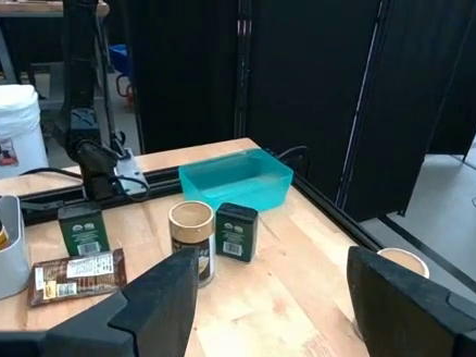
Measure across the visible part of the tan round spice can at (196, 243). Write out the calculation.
Physical span: about 5.4 cm
Edge pixels: (172, 245), (214, 243)
Span in the image = sqrt((214 - 172)^2 + (245 - 243)^2) = 42 px
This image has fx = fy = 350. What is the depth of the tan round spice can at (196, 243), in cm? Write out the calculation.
Distance from the camera = focal length * physical span / span in the image = 350 * 5.4 / 42 = 45.0 cm
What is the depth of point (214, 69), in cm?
131.2
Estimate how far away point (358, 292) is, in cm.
9.5
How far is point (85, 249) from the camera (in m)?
0.517
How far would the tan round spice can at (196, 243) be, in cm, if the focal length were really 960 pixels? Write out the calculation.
Distance from the camera = focal length * physical span / span in the image = 960 * 5.4 / 42 = 123.4 cm
